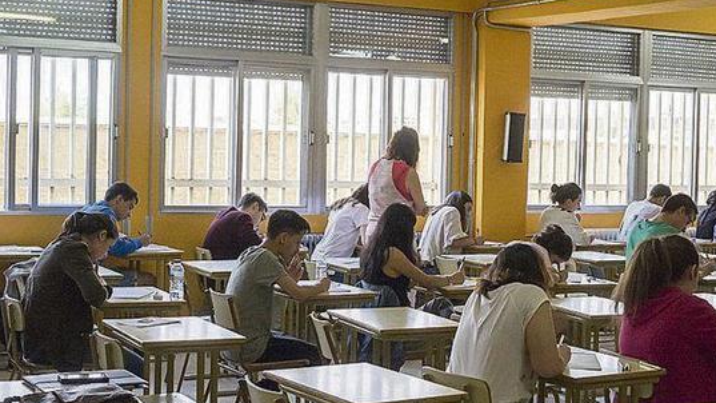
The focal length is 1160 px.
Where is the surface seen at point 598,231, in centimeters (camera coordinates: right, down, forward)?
(244, 31, 1178)

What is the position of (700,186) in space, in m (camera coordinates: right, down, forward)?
(3.76, -0.17, 12.69)

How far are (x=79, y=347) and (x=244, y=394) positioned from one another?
160 centimetres

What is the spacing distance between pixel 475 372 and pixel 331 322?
61.7 inches

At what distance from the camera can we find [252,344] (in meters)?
6.14

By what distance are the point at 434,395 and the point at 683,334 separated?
1.14 meters

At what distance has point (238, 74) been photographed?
1004 centimetres

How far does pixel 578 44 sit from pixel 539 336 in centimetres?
780

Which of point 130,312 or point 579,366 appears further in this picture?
point 130,312

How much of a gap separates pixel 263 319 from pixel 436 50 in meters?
5.38

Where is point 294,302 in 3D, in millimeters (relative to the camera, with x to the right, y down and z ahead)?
(-404, 637, 7374)

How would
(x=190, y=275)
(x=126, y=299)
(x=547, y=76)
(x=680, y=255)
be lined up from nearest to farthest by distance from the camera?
1. (x=680, y=255)
2. (x=126, y=299)
3. (x=190, y=275)
4. (x=547, y=76)

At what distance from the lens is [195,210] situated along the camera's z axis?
994 cm

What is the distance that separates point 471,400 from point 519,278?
0.58 metres

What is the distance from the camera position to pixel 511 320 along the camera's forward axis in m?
4.39

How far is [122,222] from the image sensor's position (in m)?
9.32

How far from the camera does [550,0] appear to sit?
9.95 metres

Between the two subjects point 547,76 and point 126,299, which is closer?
point 126,299

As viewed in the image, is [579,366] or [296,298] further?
[296,298]

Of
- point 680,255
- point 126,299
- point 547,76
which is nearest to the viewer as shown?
point 680,255

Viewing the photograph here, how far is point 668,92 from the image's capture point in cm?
1246

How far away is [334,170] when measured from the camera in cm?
1057

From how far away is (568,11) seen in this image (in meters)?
9.78
